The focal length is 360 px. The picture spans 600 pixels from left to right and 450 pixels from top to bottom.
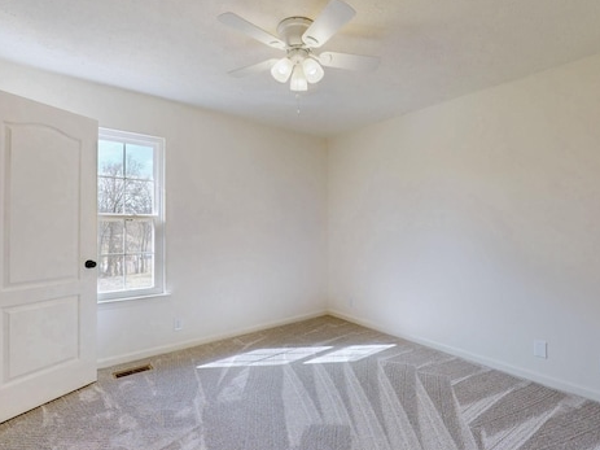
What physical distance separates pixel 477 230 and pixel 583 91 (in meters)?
1.26

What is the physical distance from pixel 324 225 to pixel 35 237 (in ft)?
10.0

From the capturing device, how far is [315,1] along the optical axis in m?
1.91

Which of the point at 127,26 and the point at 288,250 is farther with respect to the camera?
the point at 288,250

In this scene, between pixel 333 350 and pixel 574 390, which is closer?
pixel 574 390

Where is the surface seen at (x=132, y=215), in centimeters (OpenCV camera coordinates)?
(-151, -8, 330)

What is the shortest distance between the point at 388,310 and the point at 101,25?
3488 mm

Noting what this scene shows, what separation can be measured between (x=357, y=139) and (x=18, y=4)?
10.4ft

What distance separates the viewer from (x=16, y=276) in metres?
2.38

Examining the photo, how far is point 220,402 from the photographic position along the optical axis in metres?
2.46

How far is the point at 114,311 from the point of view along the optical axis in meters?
3.17

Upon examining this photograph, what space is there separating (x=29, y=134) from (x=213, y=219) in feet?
5.47

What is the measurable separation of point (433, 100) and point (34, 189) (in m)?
3.28

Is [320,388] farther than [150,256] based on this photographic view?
No

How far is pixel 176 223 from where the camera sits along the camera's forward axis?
349 cm

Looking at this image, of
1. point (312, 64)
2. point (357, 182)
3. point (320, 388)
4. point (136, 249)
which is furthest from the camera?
point (357, 182)

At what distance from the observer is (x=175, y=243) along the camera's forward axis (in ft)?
11.4

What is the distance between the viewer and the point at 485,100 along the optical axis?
3012 mm

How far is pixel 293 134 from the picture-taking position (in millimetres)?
4394

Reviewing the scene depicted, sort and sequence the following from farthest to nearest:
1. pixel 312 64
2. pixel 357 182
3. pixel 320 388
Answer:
pixel 357 182
pixel 320 388
pixel 312 64

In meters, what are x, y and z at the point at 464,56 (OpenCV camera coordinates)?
(1.16, -1.19, 2.46)

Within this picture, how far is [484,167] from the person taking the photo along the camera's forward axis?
303 centimetres

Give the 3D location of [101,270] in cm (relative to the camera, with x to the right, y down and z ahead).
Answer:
(-170, 39, 316)
